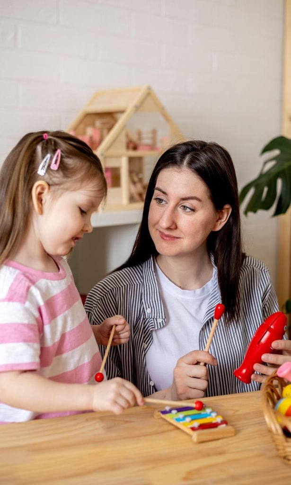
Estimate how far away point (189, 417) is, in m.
1.04
